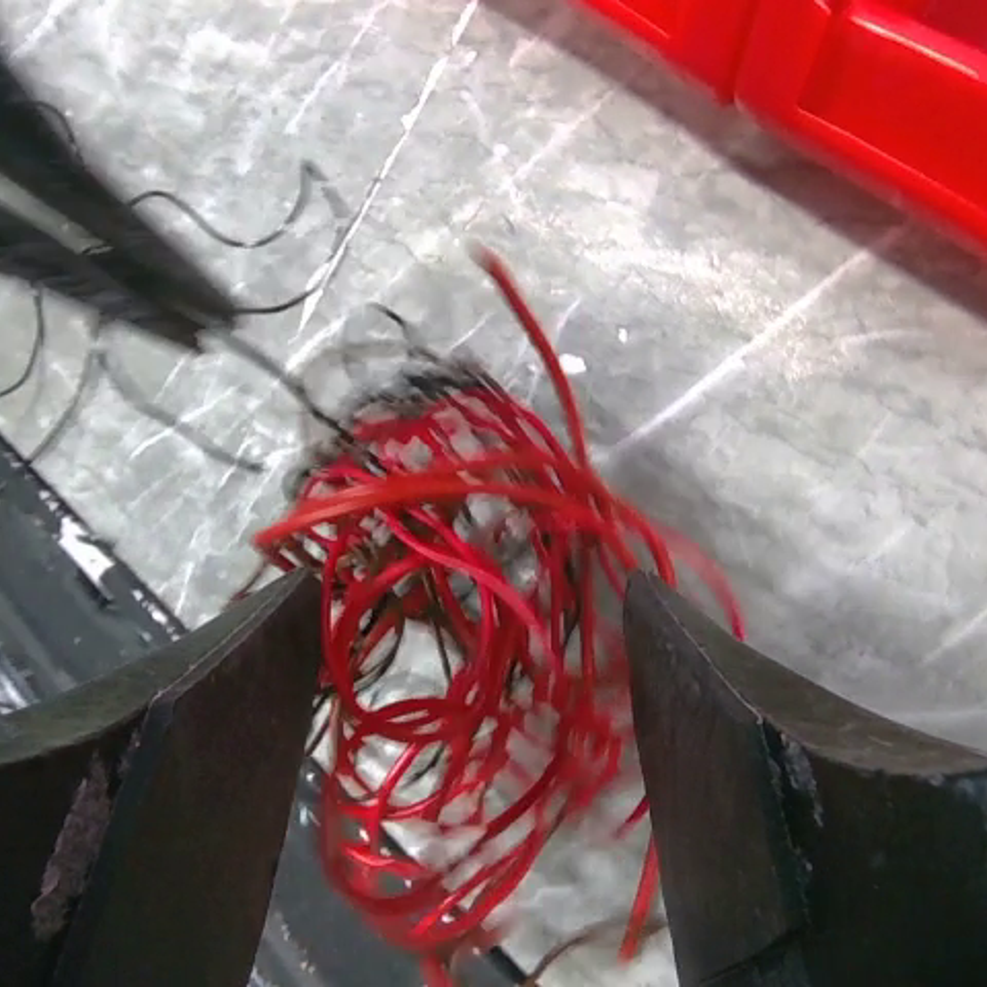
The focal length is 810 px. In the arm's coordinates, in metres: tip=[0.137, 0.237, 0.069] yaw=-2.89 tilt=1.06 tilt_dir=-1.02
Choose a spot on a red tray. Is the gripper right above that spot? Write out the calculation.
Red tray: pixel (985, 112)
Spot straight below the gripper: (495, 589)
Gap right in the image ≈ 0.087 m
Gap up in the image ≈ 0.079 m
Image right, in the arm's axes = (cos(yaw), sin(yaw)) = (cos(-2.89), sin(-2.89)) = (-0.969, -0.249)
Image up, in the arm's axes = (-sin(yaw), cos(yaw)) = (0.249, -0.969)
Move = gap right × image right + gap up × image up = 0.087 × (-0.969, -0.249) + 0.079 × (0.249, -0.969) = (-0.065, -0.098) m
Goal = tip + move = (0.137, 0.237) + (-0.065, -0.098) = (0.072, 0.139) m
Length of the move = √((-0.065)² + (-0.098)²) = 0.118 m
Lined up (within 0.02 m)? 0.118 ≥ 0.02, so no
